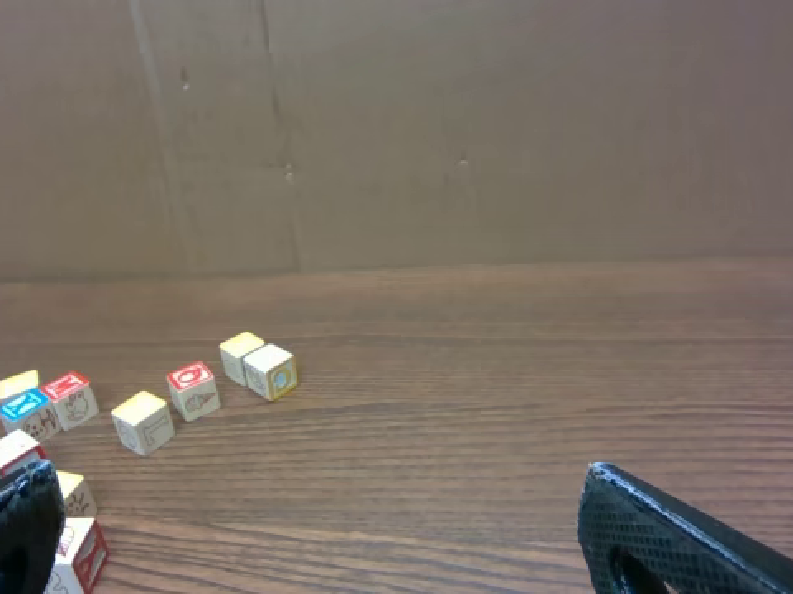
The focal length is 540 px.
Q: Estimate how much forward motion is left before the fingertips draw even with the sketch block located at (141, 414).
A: ~239 mm.
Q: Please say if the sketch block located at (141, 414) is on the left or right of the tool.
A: Left.
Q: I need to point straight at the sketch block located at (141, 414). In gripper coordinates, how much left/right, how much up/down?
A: Left 128 mm / down 166 mm.
